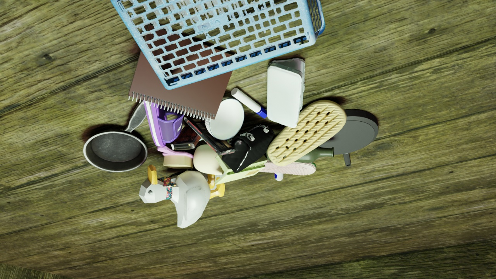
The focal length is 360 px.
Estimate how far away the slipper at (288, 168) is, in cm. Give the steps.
Opposite edges: (263, 167), (316, 169)
Actual span parallel to the image plane ≈ 18.0 cm
Apparent span = √((316 - 263)² + (169 - 167)²) = 53 px
Distance = focal length · actual span / apparent span = 360 · 18.0 / 53 = 122.3 cm
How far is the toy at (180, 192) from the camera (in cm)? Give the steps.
Opposite edges: (147, 166), (208, 201)
Actual span parallel to the image plane ≈ 22.6 cm
Apparent span = √((208 - 147)² + (201 - 166)²) = 70 px
Distance = focal length · actual span / apparent span = 360 · 22.6 / 70 = 116.2 cm
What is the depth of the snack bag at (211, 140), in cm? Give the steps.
Opposite edges: (184, 118), (232, 153)
Actual span parallel to the image plane ≈ 16.6 cm
Apparent span = √((232 - 184)² + (153 - 118)²) = 59 px
Distance = focal length · actual span / apparent span = 360 · 16.6 / 59 = 101.3 cm
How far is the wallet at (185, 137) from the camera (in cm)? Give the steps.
Opposite edges: (190, 127), (172, 150)
Actual span parallel to the image plane ≈ 8.2 cm
Apparent span = √((190 - 172)² + (150 - 127)²) = 29 px
Distance = focal length · actual span / apparent span = 360 · 8.2 / 29 = 101.8 cm
